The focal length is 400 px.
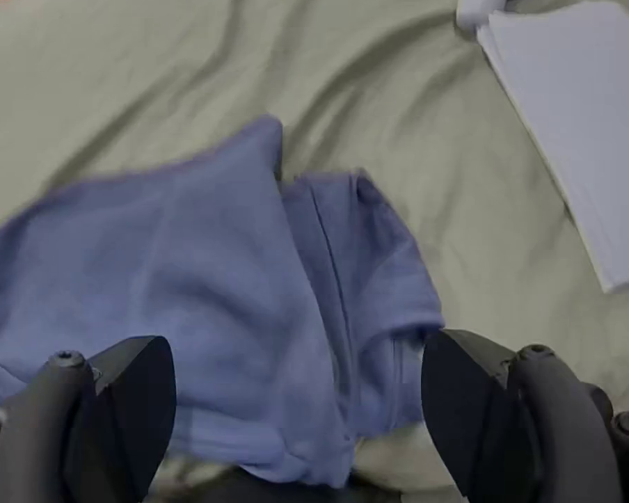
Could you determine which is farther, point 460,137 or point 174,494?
point 460,137

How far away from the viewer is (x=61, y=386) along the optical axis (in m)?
0.07

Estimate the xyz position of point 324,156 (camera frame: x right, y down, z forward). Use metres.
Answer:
(0.006, -0.056, 0.228)

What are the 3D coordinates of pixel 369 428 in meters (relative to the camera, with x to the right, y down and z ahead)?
(0.022, 0.073, 0.155)

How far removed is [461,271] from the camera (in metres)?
0.18

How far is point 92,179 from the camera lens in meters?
0.25

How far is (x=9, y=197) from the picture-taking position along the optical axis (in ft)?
0.89

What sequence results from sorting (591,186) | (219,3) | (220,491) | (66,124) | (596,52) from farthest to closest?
(219,3), (66,124), (596,52), (591,186), (220,491)

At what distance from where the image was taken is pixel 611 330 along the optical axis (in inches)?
5.83

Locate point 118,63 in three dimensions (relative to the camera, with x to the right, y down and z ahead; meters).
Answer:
(-0.204, -0.184, 0.341)

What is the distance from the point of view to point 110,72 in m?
0.34

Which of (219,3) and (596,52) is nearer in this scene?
(596,52)

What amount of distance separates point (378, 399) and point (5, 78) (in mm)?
598

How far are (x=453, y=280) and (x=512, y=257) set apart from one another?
0.105 feet

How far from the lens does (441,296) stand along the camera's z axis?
0.576ft

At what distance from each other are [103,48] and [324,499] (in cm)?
47.1

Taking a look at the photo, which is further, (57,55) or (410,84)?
(57,55)

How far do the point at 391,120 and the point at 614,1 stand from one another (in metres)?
0.29

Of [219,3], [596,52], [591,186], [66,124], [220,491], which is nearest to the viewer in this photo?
[220,491]

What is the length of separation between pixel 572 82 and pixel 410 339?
0.20 m

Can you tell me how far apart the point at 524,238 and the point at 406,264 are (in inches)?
2.47

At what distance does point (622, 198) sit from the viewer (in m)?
0.17

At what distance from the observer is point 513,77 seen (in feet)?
0.74
